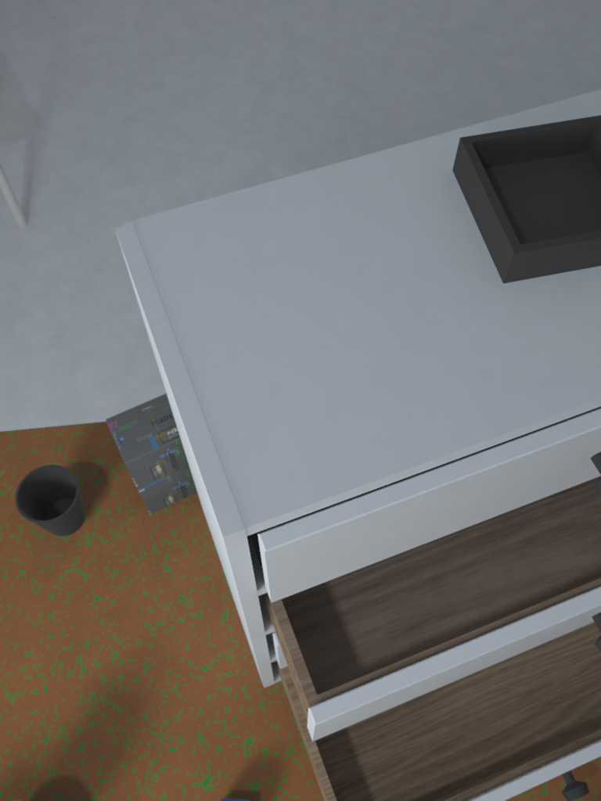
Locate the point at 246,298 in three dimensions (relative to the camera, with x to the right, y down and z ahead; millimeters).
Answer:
(-36, -68, 498)

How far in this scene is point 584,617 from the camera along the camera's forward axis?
0.580 m

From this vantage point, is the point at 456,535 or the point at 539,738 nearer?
the point at 456,535

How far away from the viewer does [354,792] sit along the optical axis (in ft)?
2.676

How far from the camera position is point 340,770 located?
826 millimetres

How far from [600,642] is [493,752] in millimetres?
328

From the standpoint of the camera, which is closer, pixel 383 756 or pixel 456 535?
pixel 456 535

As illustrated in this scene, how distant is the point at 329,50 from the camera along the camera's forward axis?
107.93 inches

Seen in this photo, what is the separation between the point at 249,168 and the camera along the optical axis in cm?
244.5

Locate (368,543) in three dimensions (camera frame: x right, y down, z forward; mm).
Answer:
(45, 94, 492)

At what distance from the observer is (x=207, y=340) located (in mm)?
482

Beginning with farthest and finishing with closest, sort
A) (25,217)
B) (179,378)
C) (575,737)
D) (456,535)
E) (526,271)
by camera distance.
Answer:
(25,217) > (575,737) > (456,535) > (526,271) > (179,378)

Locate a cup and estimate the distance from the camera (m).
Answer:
(52,500), 0.988 m

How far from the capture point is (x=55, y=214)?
234.6 centimetres

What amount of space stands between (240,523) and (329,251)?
0.206 meters

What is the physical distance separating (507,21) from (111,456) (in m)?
2.565

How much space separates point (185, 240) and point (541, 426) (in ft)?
0.885

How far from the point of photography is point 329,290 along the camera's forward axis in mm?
502
